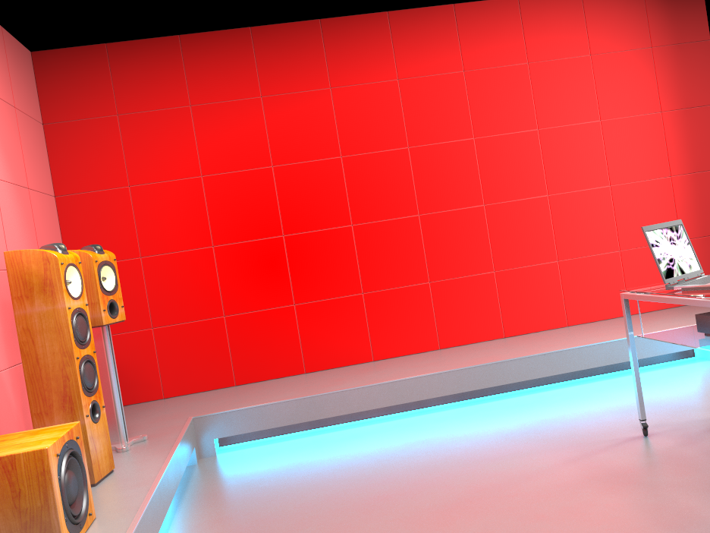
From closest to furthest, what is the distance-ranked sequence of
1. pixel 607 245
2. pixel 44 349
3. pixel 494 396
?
pixel 44 349
pixel 494 396
pixel 607 245

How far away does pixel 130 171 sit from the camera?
467cm

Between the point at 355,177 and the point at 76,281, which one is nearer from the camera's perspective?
the point at 76,281

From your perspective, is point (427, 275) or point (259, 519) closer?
point (259, 519)

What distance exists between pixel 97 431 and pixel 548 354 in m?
2.66

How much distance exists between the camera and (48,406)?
2.86 meters

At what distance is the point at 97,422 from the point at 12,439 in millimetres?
659

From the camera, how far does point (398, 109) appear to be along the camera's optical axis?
4901mm

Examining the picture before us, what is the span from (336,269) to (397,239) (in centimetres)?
50

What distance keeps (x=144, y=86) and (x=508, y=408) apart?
3.24 metres

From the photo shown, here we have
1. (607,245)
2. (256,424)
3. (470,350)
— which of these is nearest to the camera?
(256,424)

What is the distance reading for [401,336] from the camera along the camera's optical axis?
4911 mm

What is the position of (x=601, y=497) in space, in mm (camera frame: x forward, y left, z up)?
(2544, -931, -873)

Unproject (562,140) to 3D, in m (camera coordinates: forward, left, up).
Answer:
(5.05, -1.56, 0.95)

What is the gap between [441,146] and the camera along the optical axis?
4.94 meters

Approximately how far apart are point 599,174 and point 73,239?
3.85m

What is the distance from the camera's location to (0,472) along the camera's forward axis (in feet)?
6.84

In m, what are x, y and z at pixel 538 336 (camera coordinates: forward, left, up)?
(4.84, -1.32, -0.50)

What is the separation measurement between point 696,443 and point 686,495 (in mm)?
585

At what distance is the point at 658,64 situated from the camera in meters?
5.15

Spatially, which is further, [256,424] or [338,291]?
[338,291]

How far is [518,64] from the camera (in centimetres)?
502

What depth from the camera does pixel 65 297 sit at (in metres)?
2.85
